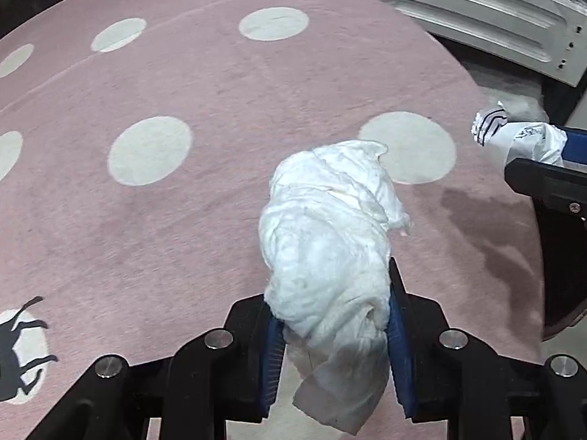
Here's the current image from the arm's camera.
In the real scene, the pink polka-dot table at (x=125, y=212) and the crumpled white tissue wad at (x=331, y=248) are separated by 187 mm, point to point.
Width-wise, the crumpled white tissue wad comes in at 33 mm.
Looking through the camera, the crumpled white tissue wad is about 96 mm away.
